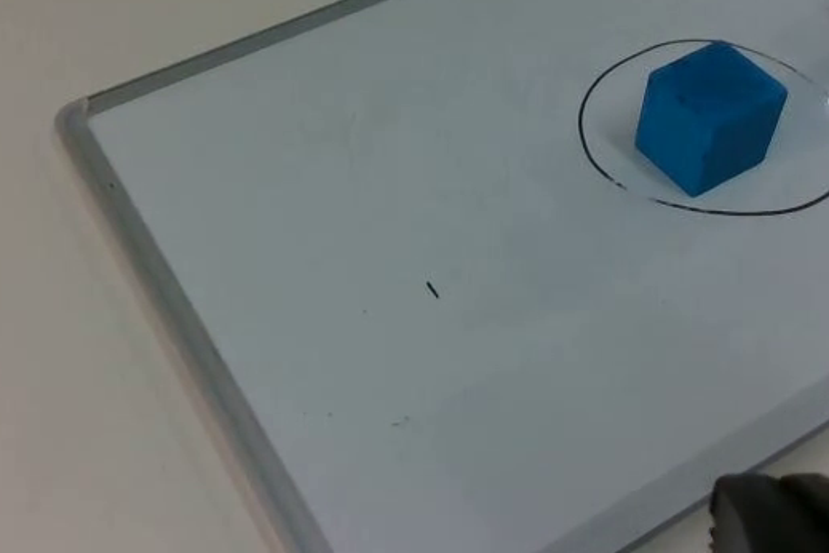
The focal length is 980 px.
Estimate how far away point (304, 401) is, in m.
0.447
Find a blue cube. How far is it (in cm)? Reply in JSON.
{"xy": [713, 106], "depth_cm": 48.3}
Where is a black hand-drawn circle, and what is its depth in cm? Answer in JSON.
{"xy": [777, 59], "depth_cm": 58.2}
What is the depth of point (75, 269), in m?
0.509
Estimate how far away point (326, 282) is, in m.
0.492
